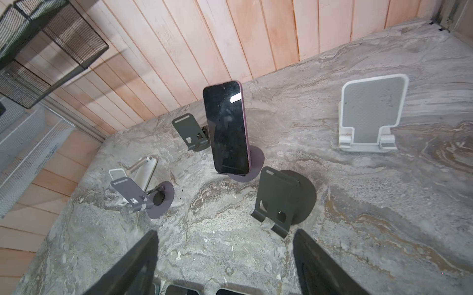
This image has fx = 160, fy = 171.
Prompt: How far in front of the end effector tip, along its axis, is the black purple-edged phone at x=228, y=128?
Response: 19.6cm

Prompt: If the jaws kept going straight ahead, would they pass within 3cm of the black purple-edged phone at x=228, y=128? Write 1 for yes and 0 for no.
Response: 1

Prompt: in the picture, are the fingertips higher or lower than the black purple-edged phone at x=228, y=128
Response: lower

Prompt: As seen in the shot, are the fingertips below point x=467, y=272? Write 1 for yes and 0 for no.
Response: 0

